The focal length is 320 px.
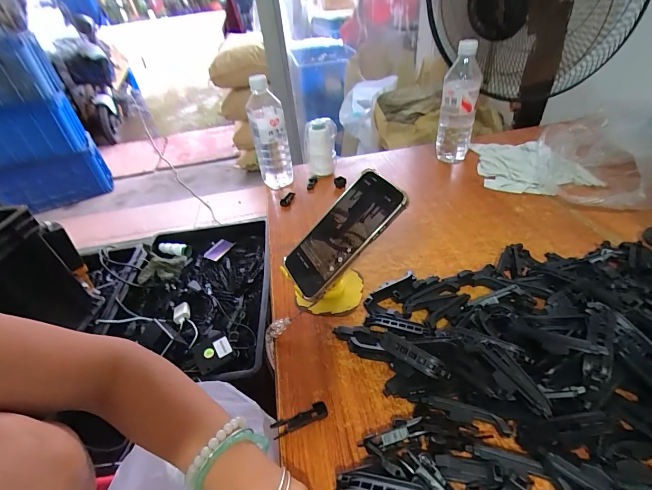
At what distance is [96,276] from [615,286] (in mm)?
1271

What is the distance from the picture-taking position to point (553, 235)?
495 mm

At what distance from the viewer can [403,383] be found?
1.064 feet

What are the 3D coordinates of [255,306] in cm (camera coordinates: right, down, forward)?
(-19.3, 16.7, 87.6)

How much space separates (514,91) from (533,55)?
0.085 metres

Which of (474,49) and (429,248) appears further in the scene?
(474,49)

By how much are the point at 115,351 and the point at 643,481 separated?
0.426 metres

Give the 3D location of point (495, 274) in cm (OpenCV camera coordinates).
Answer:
(22.2, 3.8, 42.3)

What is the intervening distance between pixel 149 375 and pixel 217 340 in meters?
0.458

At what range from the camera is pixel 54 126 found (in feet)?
6.333

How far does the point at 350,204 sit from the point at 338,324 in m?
0.151

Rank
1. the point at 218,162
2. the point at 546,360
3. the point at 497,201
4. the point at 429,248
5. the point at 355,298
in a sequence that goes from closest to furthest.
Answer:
the point at 546,360, the point at 355,298, the point at 429,248, the point at 497,201, the point at 218,162

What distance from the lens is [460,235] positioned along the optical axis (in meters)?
0.523

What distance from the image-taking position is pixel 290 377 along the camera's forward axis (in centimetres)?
35.2

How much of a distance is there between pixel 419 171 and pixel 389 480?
0.570 meters

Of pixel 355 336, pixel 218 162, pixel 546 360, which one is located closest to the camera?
pixel 546 360

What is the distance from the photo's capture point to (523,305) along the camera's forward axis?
38.2cm

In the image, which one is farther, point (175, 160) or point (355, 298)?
point (175, 160)

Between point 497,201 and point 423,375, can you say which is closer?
point 423,375

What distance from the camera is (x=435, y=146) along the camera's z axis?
2.451ft

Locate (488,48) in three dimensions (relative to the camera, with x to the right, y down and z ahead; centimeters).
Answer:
(33.2, -40.2, 66.0)

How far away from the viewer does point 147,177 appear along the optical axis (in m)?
2.368

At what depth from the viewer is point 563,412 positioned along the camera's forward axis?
0.273m
